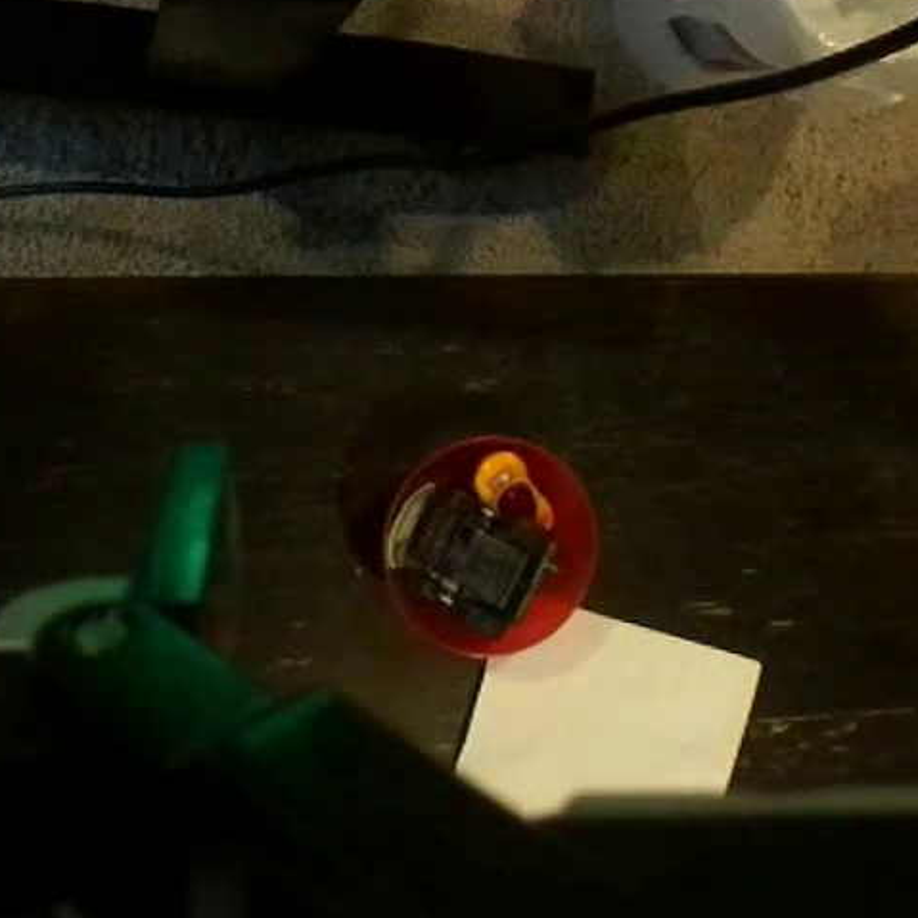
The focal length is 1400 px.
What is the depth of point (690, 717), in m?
0.83
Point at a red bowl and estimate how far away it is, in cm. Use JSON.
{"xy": [570, 573], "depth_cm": 78.6}
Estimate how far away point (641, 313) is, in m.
0.81
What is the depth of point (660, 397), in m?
0.81
